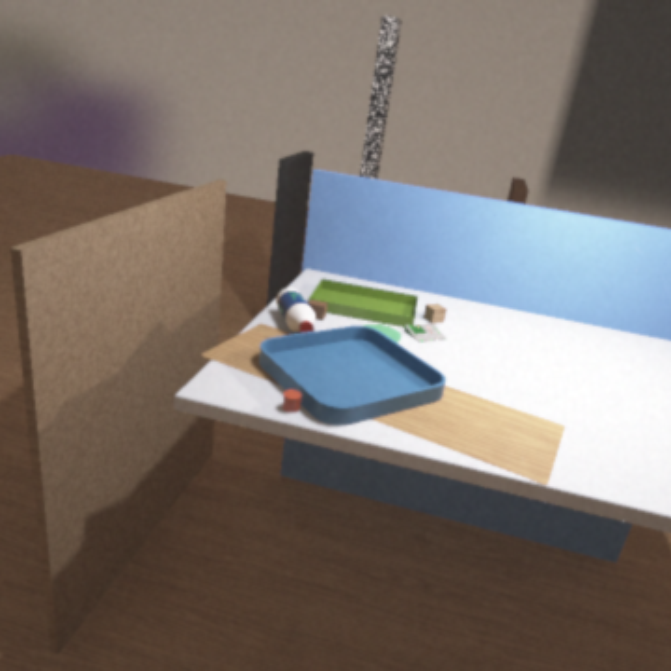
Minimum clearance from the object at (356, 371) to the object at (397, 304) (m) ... 0.113
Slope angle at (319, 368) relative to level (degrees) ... 0
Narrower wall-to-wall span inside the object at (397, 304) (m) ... 0.154
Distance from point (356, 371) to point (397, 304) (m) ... 0.410
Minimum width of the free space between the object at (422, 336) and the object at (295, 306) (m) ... 0.213
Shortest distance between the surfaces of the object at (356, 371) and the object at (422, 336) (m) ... 0.100
